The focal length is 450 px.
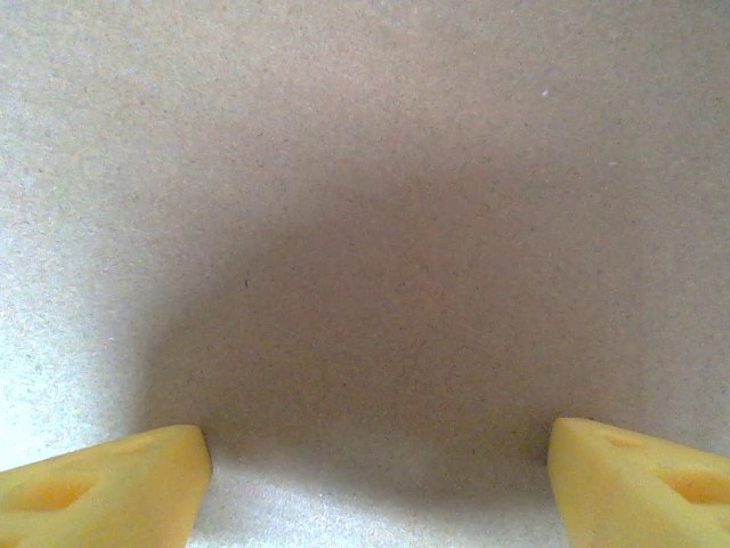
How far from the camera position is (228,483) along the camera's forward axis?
0.313 ft

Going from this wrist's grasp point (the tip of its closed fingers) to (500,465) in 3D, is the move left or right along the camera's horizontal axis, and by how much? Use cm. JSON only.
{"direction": "right", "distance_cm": 2.7}

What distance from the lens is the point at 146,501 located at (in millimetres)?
72

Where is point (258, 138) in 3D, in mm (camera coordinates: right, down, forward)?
(-21, -27, 88)

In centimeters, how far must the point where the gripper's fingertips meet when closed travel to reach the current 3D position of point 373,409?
0.7

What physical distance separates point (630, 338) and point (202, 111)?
0.098 m

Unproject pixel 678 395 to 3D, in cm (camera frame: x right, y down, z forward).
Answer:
(6.7, 2.5, 9.5)

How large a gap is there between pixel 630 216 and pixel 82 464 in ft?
0.362

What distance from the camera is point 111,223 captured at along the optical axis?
0.089 meters

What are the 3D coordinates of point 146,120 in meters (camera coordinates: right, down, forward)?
(-0.043, -0.031, 0.087)

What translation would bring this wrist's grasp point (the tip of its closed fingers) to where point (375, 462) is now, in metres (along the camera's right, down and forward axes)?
(0.000, 0.005, 0.003)

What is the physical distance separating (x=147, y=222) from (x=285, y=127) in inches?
1.31

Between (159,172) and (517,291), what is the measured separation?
7.6 cm

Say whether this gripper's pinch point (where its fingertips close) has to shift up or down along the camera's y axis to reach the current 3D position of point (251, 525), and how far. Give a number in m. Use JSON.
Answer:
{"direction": "down", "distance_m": 0.019}

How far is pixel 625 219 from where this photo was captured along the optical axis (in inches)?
3.58

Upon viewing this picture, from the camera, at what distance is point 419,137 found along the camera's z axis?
8.8 cm

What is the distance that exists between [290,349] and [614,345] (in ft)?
0.222

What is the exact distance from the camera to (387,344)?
93 millimetres

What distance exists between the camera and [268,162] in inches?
3.48

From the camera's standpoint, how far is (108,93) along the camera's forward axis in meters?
0.087

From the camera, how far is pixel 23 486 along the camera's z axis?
67 millimetres

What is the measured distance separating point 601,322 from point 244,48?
0.296 feet
